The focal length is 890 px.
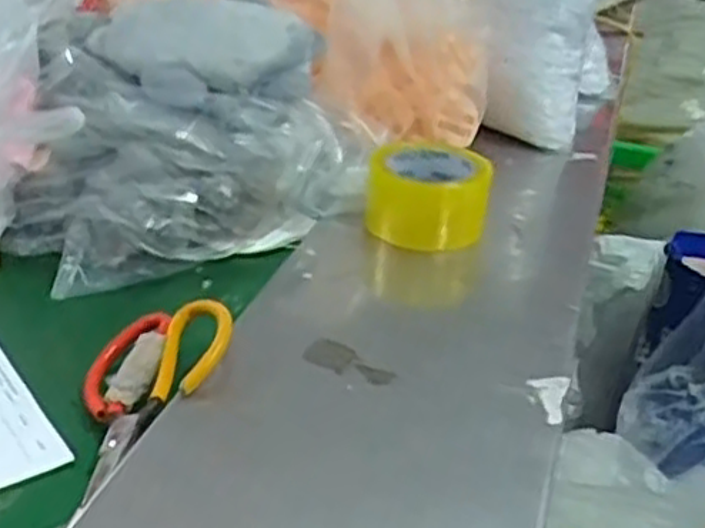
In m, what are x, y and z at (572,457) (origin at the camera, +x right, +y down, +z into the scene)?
(0.193, 0.169, 0.785)

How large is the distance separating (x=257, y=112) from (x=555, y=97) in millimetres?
334

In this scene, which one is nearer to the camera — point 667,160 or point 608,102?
point 608,102

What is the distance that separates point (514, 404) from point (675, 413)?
0.42 meters

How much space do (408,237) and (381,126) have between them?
0.14m

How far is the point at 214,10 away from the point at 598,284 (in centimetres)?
65.6

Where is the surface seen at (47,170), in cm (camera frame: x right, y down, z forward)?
(-25.6, -7.9, 74.9)

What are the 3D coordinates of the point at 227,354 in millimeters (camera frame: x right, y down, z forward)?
(-84, 61, 599)

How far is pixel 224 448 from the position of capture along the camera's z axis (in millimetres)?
538

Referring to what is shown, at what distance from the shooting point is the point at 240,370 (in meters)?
0.59

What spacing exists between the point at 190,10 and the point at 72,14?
12.7cm

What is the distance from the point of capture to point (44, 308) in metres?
0.71

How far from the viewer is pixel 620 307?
122.1 cm

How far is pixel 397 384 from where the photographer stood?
594 mm

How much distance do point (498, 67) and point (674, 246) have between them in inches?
16.41

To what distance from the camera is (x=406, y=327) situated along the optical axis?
677 millimetres

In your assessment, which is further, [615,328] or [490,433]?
[615,328]

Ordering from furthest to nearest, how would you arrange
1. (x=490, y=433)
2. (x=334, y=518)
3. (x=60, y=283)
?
(x=60, y=283), (x=490, y=433), (x=334, y=518)

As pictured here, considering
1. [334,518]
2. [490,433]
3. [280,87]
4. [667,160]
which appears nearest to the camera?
[334,518]

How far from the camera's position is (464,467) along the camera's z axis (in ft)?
1.75

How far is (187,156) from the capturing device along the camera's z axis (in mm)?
748

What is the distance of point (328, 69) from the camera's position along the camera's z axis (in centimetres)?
85.5

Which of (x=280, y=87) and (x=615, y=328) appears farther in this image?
(x=615, y=328)
